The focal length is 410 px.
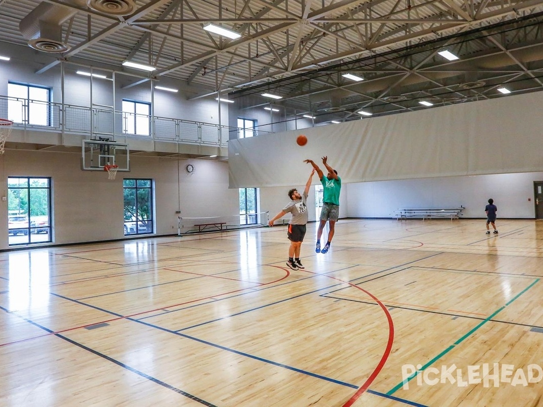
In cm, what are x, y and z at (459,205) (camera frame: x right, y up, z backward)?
(1192, -11, -2605)

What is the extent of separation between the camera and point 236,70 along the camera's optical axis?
756 inches

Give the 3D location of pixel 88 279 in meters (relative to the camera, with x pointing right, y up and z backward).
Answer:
(-3.82, -1.58, -8.70)

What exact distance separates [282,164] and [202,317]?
1127 cm

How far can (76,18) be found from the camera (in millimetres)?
13876

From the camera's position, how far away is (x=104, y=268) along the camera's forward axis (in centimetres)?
1010

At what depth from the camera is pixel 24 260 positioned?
478 inches

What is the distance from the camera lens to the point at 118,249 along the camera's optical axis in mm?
14796

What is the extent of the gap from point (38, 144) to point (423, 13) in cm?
1408

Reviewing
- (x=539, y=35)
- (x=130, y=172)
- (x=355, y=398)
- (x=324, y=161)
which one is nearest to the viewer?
(x=355, y=398)

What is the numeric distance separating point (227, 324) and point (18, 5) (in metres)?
13.0

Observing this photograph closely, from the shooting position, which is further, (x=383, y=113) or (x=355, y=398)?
(x=383, y=113)

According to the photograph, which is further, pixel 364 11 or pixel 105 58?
pixel 105 58

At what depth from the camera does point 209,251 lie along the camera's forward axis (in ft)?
43.6

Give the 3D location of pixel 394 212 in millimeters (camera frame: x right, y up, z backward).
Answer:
(8489, -616, -28487)

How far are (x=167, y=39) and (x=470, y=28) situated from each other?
11383 mm

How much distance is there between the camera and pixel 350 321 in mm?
5055

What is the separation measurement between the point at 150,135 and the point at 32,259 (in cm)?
796

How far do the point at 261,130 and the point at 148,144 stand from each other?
4.59 metres

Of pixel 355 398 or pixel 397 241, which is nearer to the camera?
pixel 355 398

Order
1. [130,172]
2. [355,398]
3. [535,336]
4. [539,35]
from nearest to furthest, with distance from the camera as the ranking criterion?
[355,398] → [535,336] → [539,35] → [130,172]

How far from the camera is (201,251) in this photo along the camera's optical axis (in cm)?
1335

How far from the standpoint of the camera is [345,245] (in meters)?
13.8
